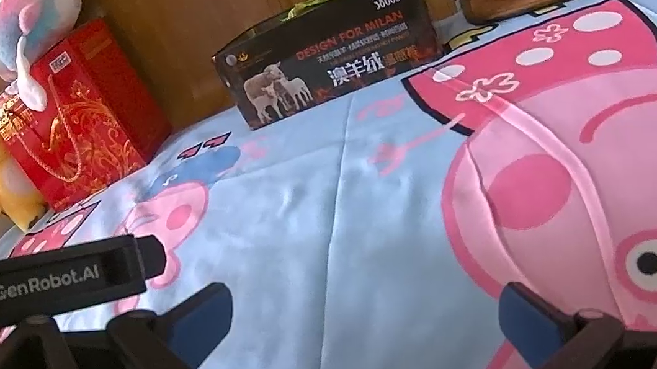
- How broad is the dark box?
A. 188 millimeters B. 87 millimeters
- B
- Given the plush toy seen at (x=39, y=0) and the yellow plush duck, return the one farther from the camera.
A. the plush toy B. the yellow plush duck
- B
